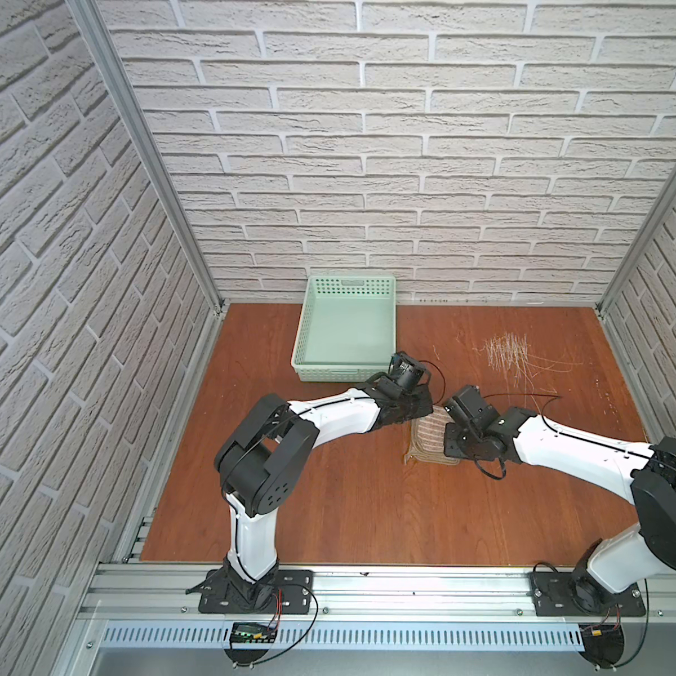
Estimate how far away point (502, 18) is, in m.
0.728
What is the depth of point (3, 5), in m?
0.569
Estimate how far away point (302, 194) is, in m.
0.999
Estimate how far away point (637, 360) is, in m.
1.121
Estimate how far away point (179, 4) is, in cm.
71.3
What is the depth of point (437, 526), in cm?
83.6
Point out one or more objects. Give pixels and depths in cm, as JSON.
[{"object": "aluminium front rail frame", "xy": [392, 607], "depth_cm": 76.1}]
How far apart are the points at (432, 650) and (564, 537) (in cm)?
33.2
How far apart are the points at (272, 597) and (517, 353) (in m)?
0.803
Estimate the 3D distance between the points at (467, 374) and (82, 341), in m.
0.828
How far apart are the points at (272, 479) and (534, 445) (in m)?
0.365
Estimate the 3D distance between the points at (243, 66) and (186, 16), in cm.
11.1
